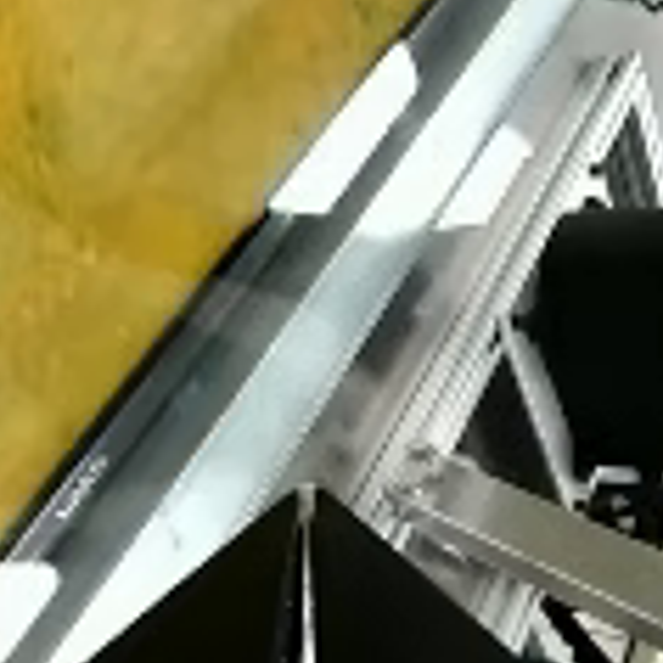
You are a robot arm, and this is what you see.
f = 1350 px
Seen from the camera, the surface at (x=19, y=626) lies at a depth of 17.0 in.
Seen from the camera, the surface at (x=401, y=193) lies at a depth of 23.9 in.
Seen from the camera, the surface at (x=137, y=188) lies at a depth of 18.6 in.
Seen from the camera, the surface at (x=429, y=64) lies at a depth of 25.3 in.
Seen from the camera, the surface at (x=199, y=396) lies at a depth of 19.9 in.
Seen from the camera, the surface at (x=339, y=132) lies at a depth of 22.7 in.
